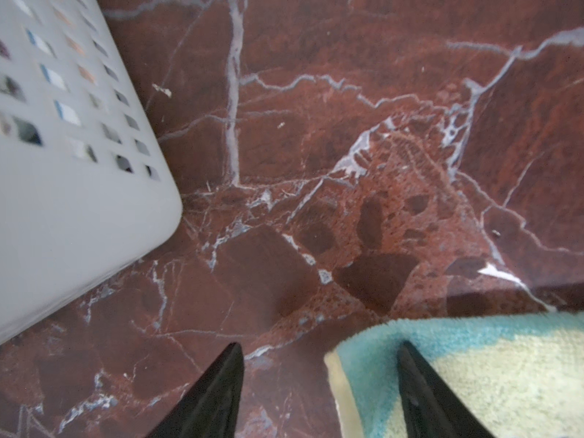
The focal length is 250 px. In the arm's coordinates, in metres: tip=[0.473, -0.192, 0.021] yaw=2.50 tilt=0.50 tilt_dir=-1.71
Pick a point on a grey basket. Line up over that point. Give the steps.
Grey basket: pixel (66, 228)
Where the gripper would land: (325, 344)
Error right in the picture ≈ -0.052 m
Error up in the picture ≈ 0.049 m
Picture right, in the arm's axes = (cos(yaw), sin(yaw)) = (cos(2.50), sin(2.50)) = (-0.801, 0.598)
Picture up, in the arm's axes = (-sin(yaw), cos(yaw)) = (-0.598, -0.801)
Move = error right × picture right + error up × picture up = -0.052 × (-0.801, 0.598) + 0.049 × (-0.598, -0.801) = (0.012, -0.070) m
Goal = tip + move = (0.473, -0.192) + (0.012, -0.070) = (0.485, -0.262) m
Length of the move = √(0.012² + (-0.070)²) = 0.071 m
Lined up already (within 0.02 m)? 0.071 ≥ 0.02, so no
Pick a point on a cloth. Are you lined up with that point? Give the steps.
Cloth: pixel (540, 371)
Where the gripper would land: (325, 344)
Error right in the picture ≈ 0.075 m
Error up in the picture ≈ 0.003 m
Picture right, in the arm's axes = (cos(yaw), sin(yaw)) = (cos(2.50), sin(2.50)) = (-0.801, 0.598)
Picture up, in the arm's axes = (-sin(yaw), cos(yaw)) = (-0.598, -0.801)
Move = error right × picture right + error up × picture up = 0.075 × (-0.801, 0.598) + 0.003 × (-0.598, -0.801) = (-0.062, 0.042) m
Goal = tip + move = (0.473, -0.192) + (-0.062, 0.042) = (0.411, -0.150) m
Length of the move = √((-0.062)² + 0.042²) = 0.075 m
Lined up (within 0.02 m)? 0.075 ≥ 0.02, so no
